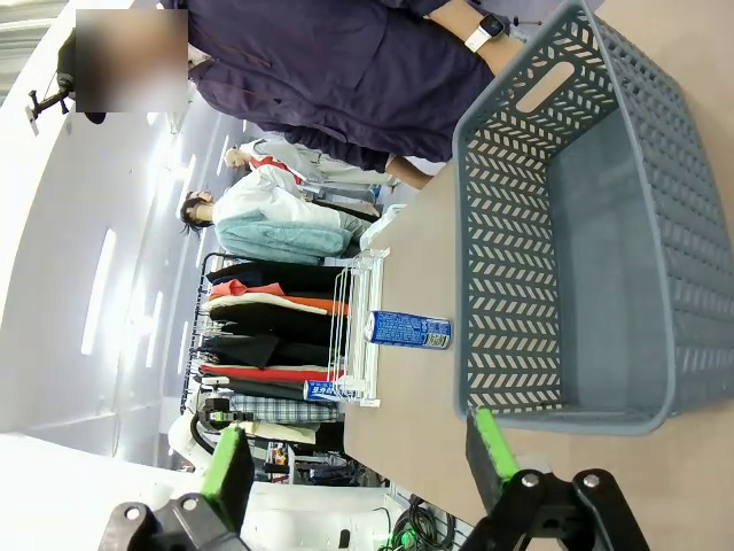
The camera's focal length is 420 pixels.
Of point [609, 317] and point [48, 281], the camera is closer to point [609, 317].
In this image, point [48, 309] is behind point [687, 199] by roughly 2.33 m.
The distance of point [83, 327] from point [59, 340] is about 0.35 m.
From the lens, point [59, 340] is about 2.69 m away.
